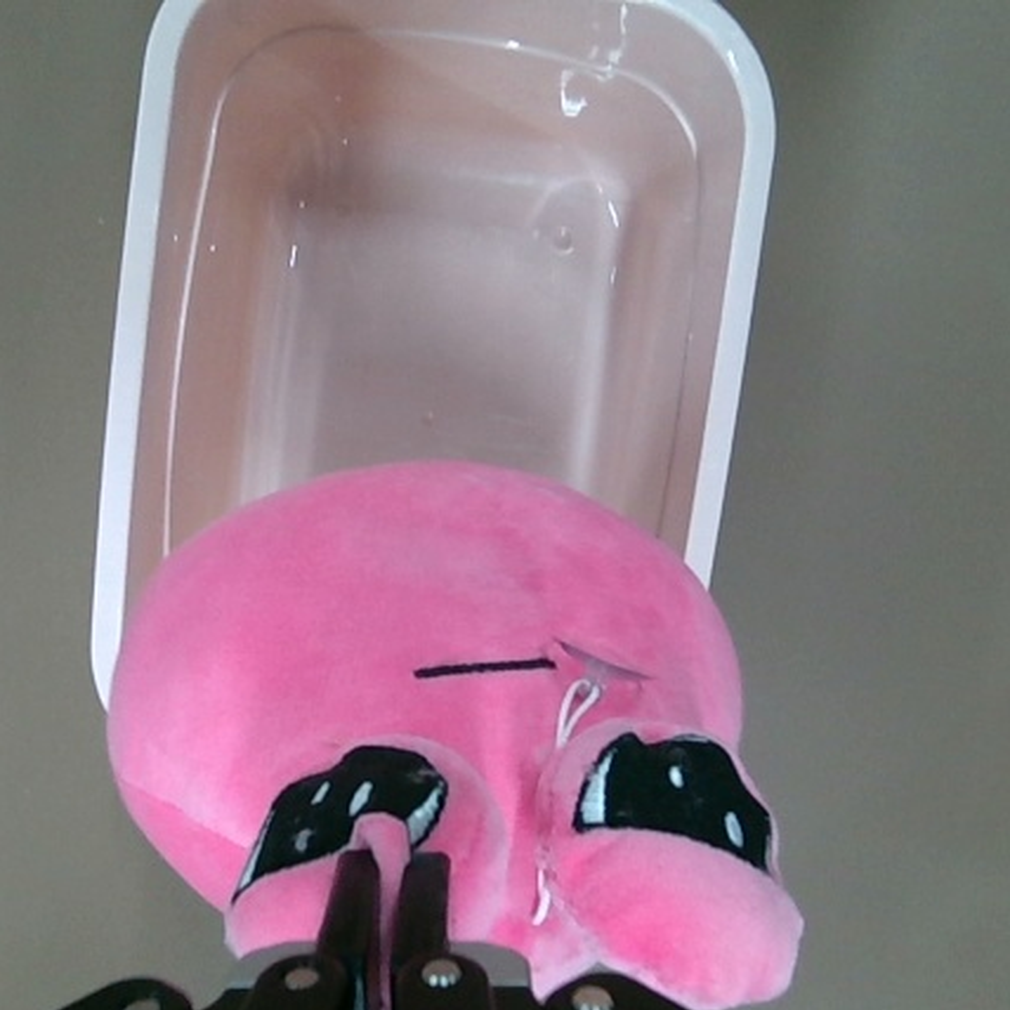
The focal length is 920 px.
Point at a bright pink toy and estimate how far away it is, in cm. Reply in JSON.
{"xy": [397, 659], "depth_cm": 21.0}
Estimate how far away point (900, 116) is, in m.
0.473
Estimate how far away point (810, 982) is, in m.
0.526
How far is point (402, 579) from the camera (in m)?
0.223
